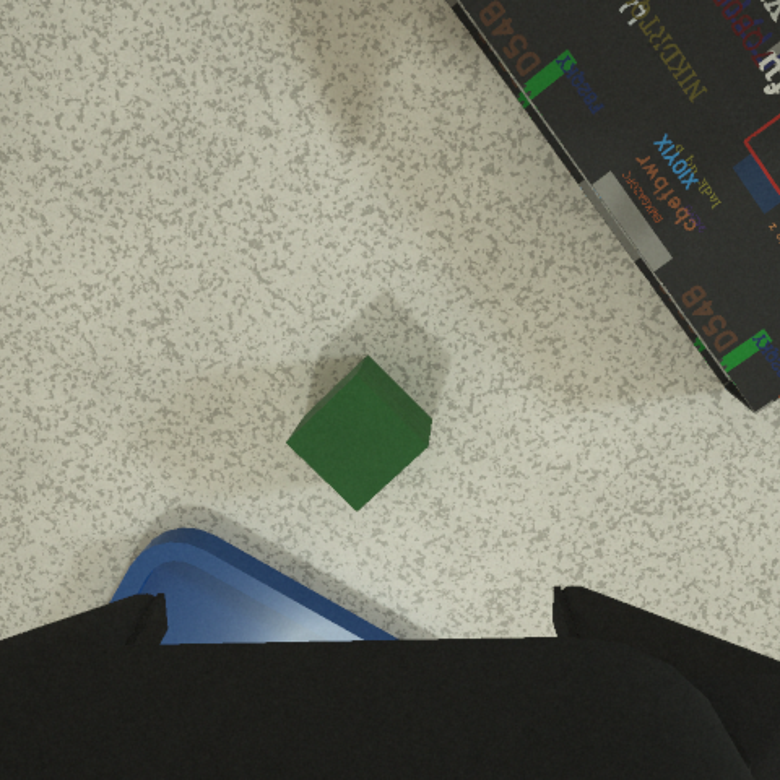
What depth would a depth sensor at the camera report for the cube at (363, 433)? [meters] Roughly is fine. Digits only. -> 0.22
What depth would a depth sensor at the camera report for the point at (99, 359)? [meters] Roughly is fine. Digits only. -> 0.24
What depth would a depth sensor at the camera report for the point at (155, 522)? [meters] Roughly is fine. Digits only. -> 0.25
